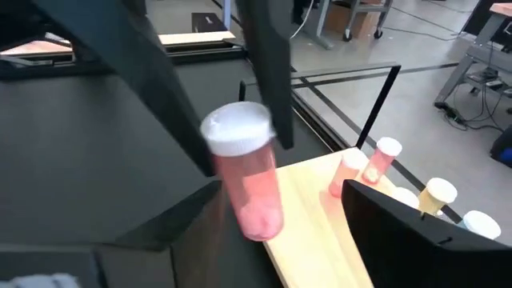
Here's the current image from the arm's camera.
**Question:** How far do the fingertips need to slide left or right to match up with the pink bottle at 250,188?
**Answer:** From here, 0.013 meters to the left.

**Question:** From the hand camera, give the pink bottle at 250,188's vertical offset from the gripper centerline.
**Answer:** 0.005 meters up in the wrist view.

